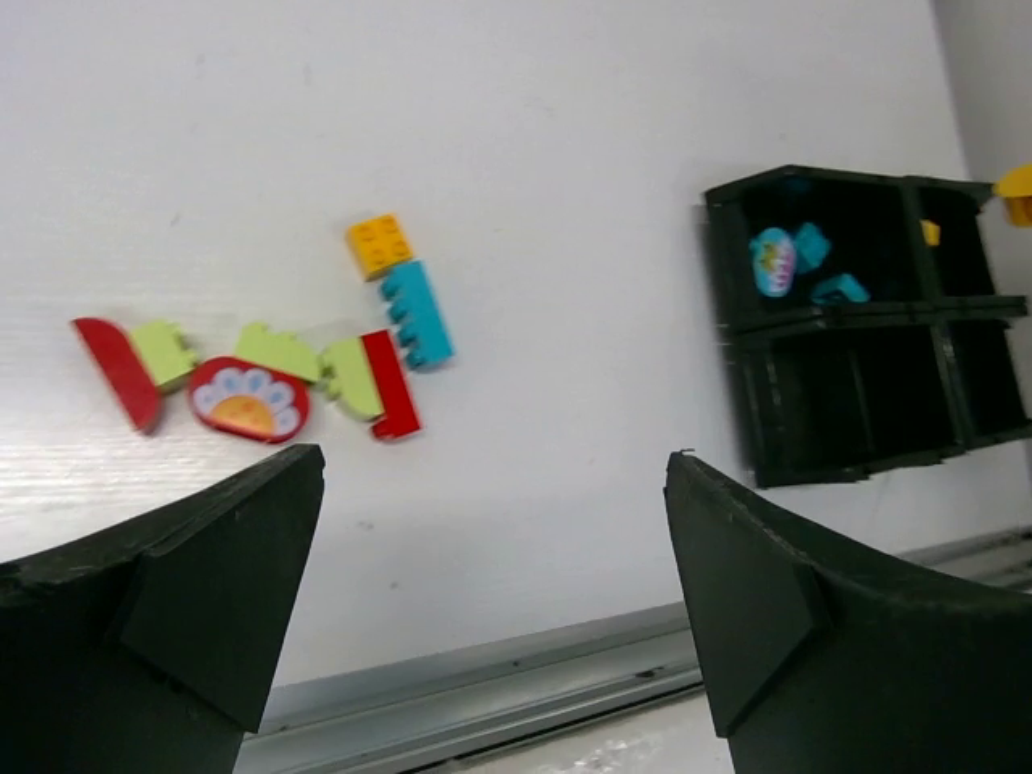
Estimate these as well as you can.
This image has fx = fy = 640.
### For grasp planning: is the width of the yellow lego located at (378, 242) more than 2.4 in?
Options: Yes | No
No

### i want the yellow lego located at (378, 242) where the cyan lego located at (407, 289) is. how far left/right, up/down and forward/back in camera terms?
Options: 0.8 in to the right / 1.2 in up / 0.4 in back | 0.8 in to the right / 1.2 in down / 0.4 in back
0.8 in to the right / 1.2 in down / 0.4 in back

